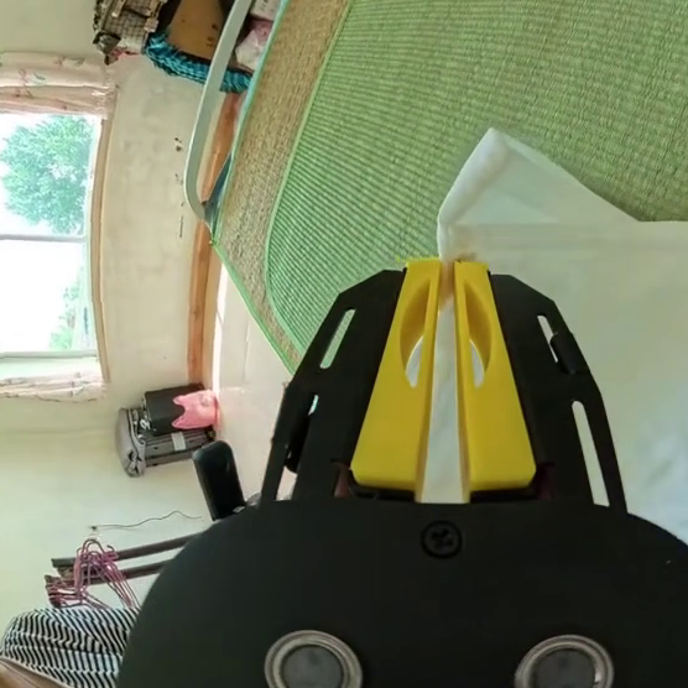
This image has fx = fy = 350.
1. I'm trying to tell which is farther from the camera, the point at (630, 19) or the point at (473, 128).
the point at (473, 128)
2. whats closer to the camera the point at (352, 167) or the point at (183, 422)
the point at (352, 167)
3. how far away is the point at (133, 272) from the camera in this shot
126 inches
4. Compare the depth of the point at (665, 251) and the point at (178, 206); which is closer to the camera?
the point at (665, 251)
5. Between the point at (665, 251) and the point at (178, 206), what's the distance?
141 inches
